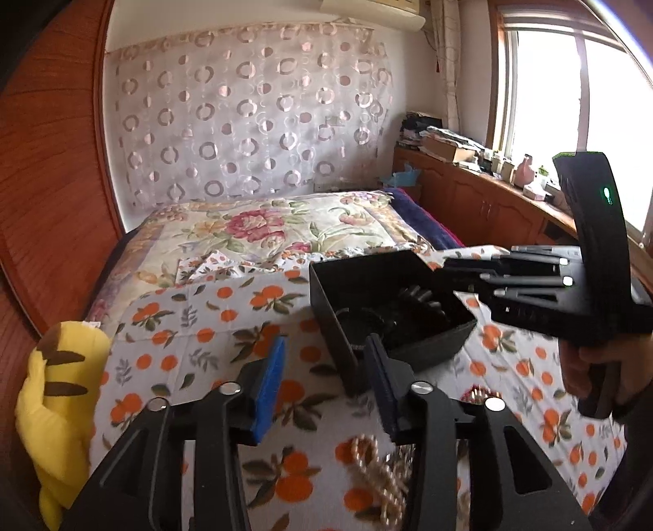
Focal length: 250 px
**Question:** How far off is the surface at 466,253 from whoever took this picture (m)? Leave out the unit.
**Answer:** 0.398

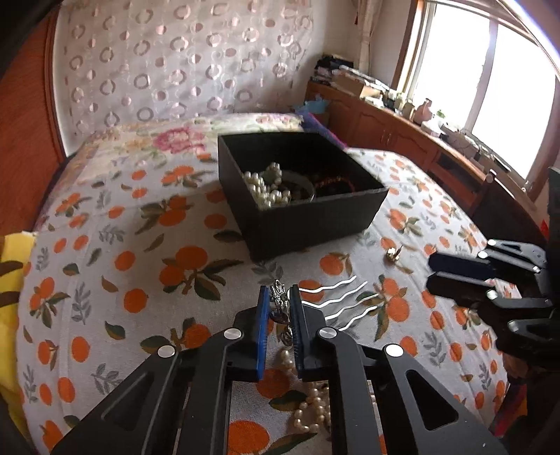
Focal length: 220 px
**Question:** How far off is the surface at 373,91 from whoever took this picture (m)? Leave out the unit.
**Answer:** 1.330

